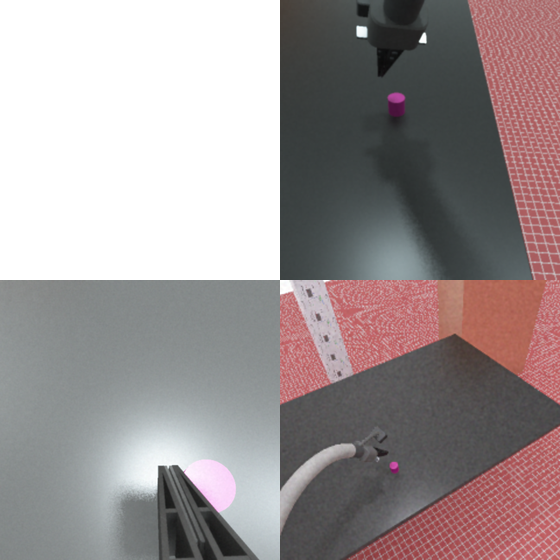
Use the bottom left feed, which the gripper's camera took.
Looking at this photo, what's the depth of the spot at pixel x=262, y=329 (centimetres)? 23.2 centimetres
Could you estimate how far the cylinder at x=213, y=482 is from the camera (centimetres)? 16.0 centimetres
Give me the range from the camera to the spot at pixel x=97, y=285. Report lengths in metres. 0.268 metres
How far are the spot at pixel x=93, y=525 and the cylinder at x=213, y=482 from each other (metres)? 0.103 metres
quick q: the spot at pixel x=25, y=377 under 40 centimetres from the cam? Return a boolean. true
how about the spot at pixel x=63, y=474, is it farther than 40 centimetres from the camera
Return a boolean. false
